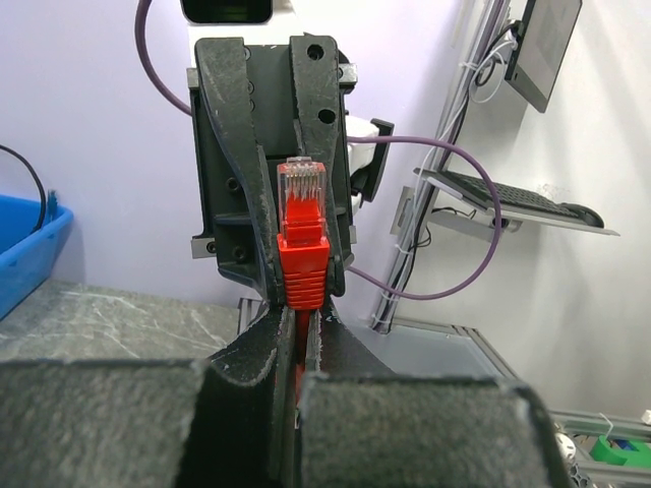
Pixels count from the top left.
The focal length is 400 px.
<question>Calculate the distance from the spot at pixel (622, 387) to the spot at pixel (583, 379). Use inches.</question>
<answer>As the crow flies, the spot at pixel (622, 387) to the spot at pixel (583, 379) is 5.6 in.</answer>
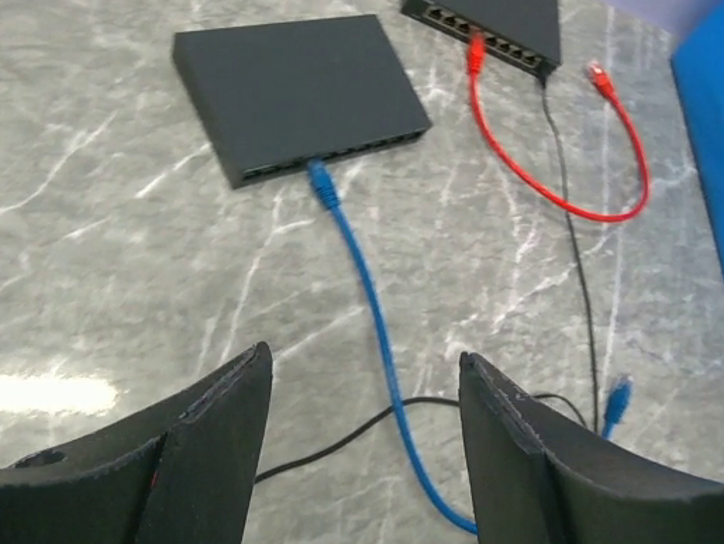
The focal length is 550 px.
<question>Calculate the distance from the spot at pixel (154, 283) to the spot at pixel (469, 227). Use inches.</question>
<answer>As the crow flies, the spot at pixel (154, 283) to the spot at pixel (469, 227) is 9.3 in.</answer>
